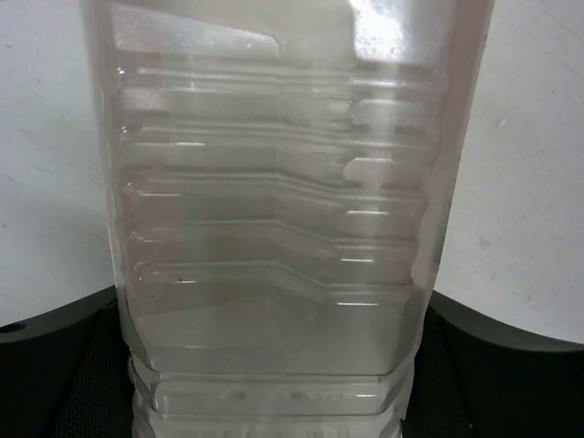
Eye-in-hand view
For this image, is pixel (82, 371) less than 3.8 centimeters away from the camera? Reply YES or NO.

NO

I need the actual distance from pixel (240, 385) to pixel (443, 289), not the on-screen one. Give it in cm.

11.7 centimeters

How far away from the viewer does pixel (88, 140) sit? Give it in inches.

5.5 inches

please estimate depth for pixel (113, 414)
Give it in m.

0.094 meters

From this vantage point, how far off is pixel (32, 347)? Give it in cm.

6.6 centimeters

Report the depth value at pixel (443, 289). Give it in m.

0.172 meters

